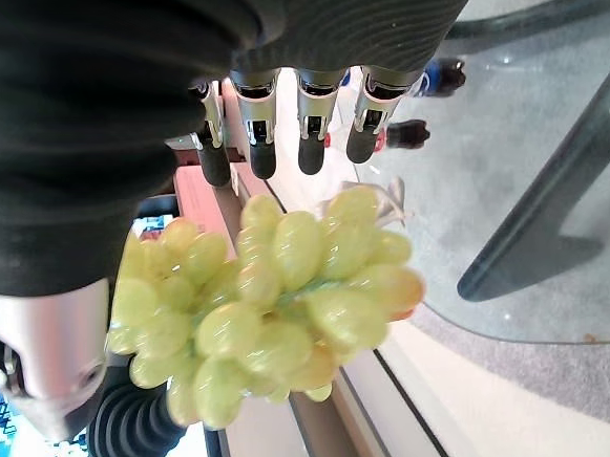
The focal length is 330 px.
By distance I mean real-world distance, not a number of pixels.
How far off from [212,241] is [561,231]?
550 mm

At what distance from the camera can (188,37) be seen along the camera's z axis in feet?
0.144

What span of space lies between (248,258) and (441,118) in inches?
25.82

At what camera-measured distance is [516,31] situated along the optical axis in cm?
51.8

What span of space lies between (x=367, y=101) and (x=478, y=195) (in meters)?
0.553

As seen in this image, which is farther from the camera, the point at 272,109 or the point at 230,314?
the point at 272,109

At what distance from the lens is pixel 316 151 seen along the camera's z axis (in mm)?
163

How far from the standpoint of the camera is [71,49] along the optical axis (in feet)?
0.120

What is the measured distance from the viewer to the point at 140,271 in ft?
0.403

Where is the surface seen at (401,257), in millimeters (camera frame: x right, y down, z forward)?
(31, 10, 110)

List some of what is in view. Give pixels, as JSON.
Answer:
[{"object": "grapes", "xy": [275, 297]}]

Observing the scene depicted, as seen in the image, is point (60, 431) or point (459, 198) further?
point (459, 198)

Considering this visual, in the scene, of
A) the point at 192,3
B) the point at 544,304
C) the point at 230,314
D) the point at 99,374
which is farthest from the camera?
the point at 544,304

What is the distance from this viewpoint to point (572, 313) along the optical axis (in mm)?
528

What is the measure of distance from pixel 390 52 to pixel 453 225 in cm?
65.1

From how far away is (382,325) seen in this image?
3.62 inches

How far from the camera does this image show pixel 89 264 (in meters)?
0.053

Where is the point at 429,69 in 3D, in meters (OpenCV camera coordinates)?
(0.204, -0.260, 0.574)
